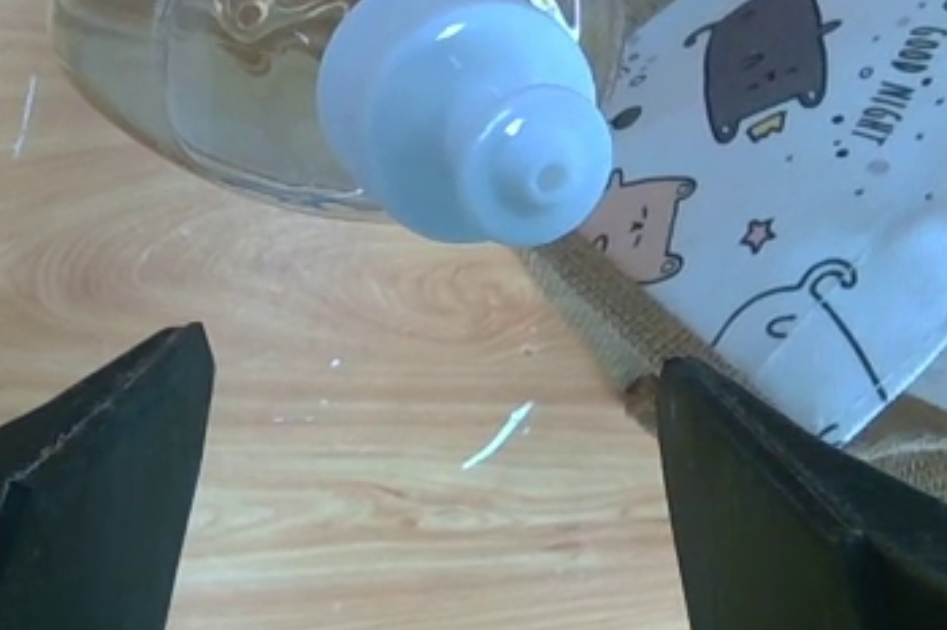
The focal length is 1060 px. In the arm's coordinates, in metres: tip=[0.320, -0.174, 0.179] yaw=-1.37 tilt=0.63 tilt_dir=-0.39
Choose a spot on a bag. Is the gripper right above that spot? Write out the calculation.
Bag: at (886, 206)
Where the gripper would land: (214, 95)
Gap right in the image: about 0.120 m
Gap up in the image: about -0.003 m
Image right, in the arm's axes = (cos(yaw), sin(yaw)) = (cos(-1.37), sin(-1.37)) = (0.199, -0.980)
Image up, in the arm's axes = (-sin(yaw), cos(yaw)) = (0.980, 0.199)
Move = gap right * image right + gap up * image up = 0.120 * (0.199, -0.980) + (-0.003) * (0.980, 0.199) = (0.021, -0.118) m
Goal = tip + move = (0.320, -0.174) + (0.021, -0.118) = (0.341, -0.292) m
Distance to move = sqrt(0.021^2 + (-0.118)^2) = 0.120 m
Lined up (within 0.02 m)? 0.120 >= 0.02, so no
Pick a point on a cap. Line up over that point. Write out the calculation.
Cap: at (458, 112)
Where the gripper would land: (214, 95)
Gap right in the image: about -0.006 m (measured in the arm's xy plane; from this camera angle, the point appears right of the landing spot)
Gap up in the image: about 0.042 m
Image right, in the arm's axes = (cos(yaw), sin(yaw)) = (cos(-1.37), sin(-1.37)) = (0.199, -0.980)
Image up, in the arm's axes = (-sin(yaw), cos(yaw)) = (0.980, 0.199)
Move = gap right * image right + gap up * image up = -0.006 * (0.199, -0.980) + 0.042 * (0.980, 0.199) = (0.040, 0.014) m
Goal = tip + move = (0.320, -0.174) + (0.040, 0.014) = (0.360, -0.160) m
Distance to move = sqrt(0.040^2 + 0.014^2) = 0.042 m
Lined up before the move (within 0.02 m)? 0.042 >= 0.02, so no
